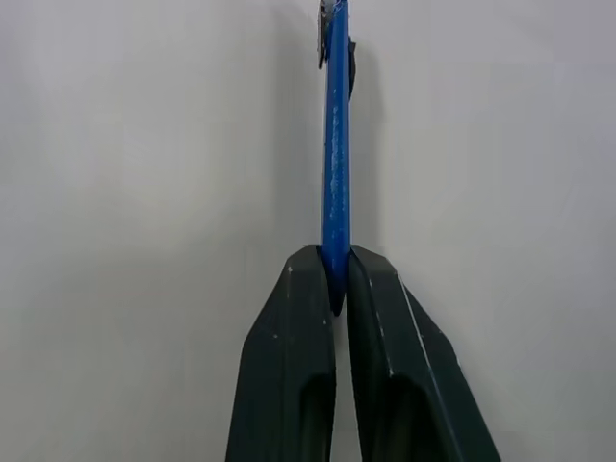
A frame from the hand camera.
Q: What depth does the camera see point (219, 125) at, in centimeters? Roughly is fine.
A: Somewhere near 13 centimeters.
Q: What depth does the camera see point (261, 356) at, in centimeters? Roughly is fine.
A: Somewhere near 6 centimeters.
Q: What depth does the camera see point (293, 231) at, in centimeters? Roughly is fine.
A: Somewhere near 11 centimeters.
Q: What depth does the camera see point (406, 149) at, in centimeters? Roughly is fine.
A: Somewhere near 14 centimeters.
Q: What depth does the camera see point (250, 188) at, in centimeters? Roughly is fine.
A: Somewhere near 12 centimeters.
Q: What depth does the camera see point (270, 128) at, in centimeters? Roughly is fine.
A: Somewhere near 13 centimeters.
